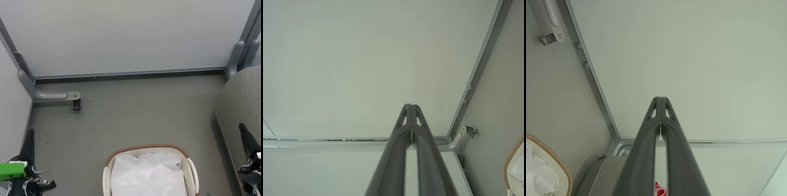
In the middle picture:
- distance camera to pixel [264, 139]: 799 mm
- distance camera to pixel [489, 164]: 570 mm
- distance camera to pixel [358, 94]: 695 mm
- distance camera to pixel [353, 6]: 489 mm
- distance camera to pixel [368, 135]: 862 mm
- distance camera to pixel [401, 65]: 610 mm
- pixel [358, 94]–pixel [368, 135] distance: 304 mm
